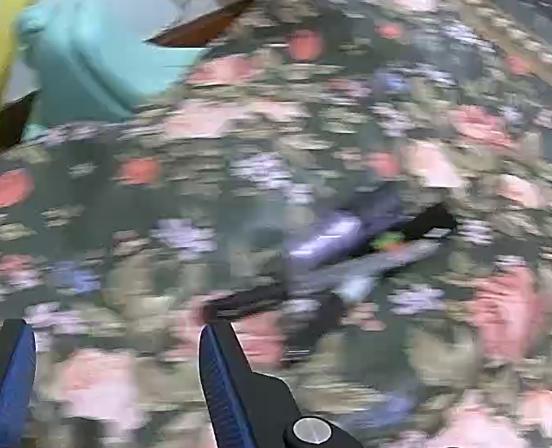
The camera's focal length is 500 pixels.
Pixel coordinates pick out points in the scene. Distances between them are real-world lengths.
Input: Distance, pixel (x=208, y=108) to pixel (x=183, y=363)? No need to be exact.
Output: 0.17 meters.
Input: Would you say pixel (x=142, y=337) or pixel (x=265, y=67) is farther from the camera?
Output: Pixel (x=265, y=67).
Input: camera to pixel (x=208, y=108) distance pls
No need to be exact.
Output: 0.32 meters.
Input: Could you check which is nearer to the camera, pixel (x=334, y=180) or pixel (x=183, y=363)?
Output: Pixel (x=183, y=363).
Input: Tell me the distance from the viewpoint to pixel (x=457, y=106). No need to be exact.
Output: 0.38 meters.
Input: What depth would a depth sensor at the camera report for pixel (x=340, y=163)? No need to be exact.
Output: 0.31 meters.
